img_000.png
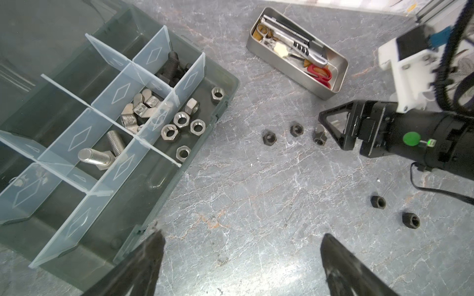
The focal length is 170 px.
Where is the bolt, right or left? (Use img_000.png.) Left.
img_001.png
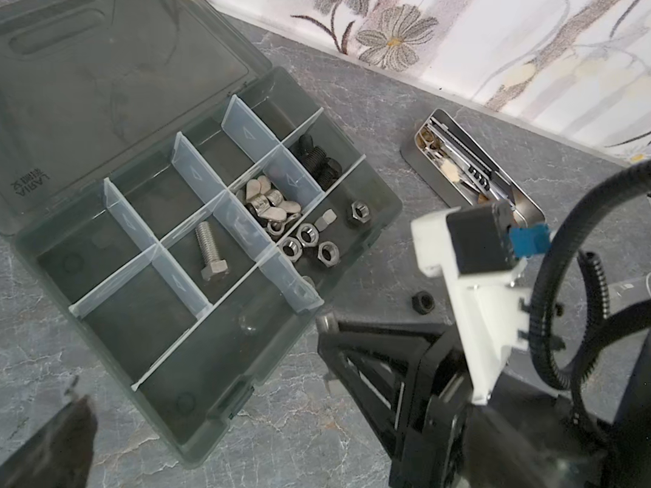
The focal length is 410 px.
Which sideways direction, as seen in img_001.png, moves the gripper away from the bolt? Right.
